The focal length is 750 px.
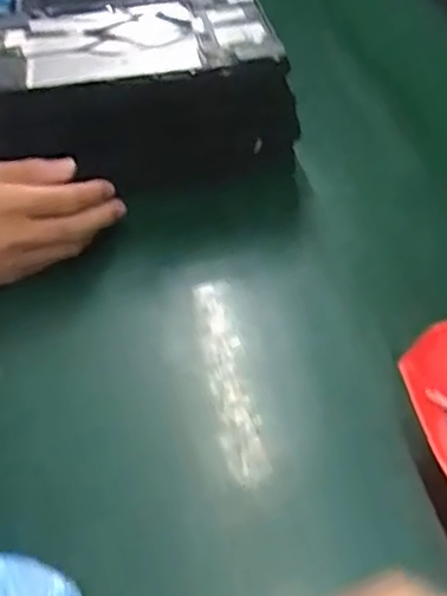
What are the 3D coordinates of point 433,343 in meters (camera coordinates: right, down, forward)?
(0.112, 0.024, 0.406)

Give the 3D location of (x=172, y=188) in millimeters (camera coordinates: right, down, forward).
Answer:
(-42, -90, 614)

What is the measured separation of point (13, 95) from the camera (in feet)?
1.771

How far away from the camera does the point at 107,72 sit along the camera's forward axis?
567 millimetres

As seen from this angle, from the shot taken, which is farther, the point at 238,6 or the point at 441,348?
the point at 238,6

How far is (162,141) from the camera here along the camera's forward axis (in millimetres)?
589

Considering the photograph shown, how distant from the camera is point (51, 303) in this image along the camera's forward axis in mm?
548

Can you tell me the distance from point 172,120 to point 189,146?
2.8 centimetres

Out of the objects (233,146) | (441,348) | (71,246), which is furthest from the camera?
(233,146)

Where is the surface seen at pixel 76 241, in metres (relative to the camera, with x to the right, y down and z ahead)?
(-0.104, -0.041, 0.539)

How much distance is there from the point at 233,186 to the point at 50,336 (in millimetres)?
191

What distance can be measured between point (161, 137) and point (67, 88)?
0.083m

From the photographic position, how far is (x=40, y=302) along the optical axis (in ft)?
1.791

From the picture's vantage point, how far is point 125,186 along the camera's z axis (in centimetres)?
60.6

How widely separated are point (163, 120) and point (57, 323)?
0.569 ft

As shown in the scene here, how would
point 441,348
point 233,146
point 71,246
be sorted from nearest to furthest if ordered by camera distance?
point 441,348, point 71,246, point 233,146

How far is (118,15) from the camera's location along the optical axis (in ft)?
2.037

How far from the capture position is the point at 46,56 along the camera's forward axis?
0.590 metres

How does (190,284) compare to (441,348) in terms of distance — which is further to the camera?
(190,284)

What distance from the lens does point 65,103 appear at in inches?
21.77

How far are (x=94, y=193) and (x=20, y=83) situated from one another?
9.8cm

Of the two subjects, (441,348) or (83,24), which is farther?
(83,24)

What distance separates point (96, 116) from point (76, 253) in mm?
107
